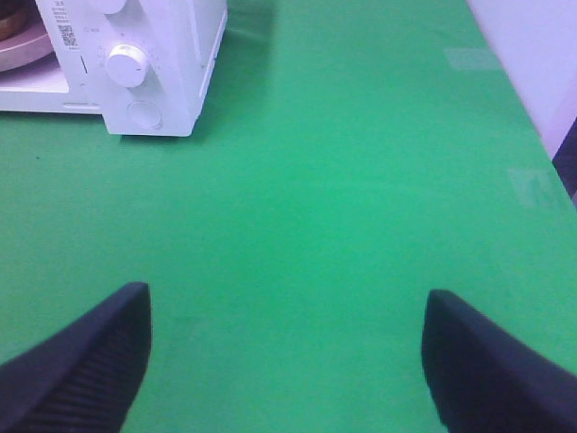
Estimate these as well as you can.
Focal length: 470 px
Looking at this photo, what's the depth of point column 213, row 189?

Along the camera's viewing axis, point column 213, row 189 is 48.5 centimetres out.

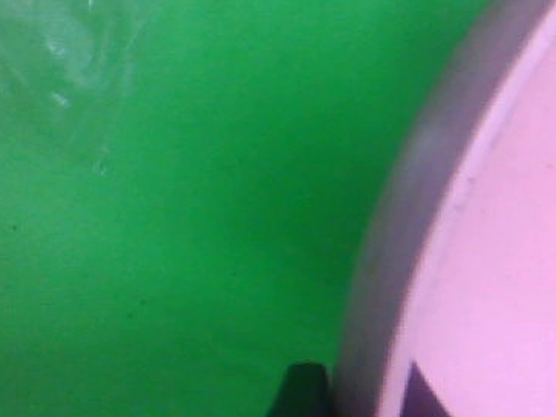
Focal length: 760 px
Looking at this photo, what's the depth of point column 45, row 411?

Along the camera's viewing axis, point column 45, row 411 is 21.4 centimetres out.

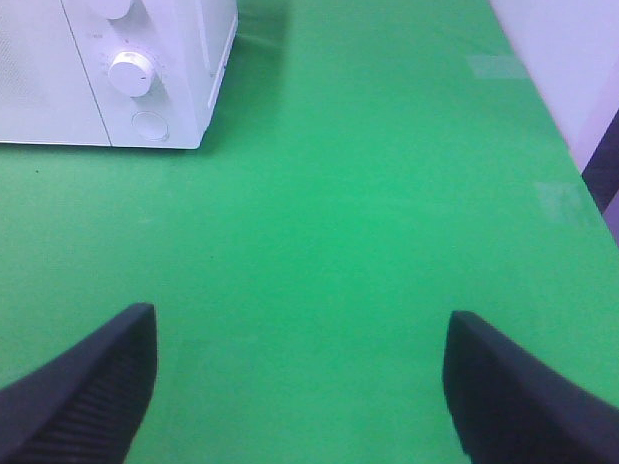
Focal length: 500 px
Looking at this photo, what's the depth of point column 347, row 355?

Along the camera's viewing axis, point column 347, row 355 is 38.6 centimetres out.

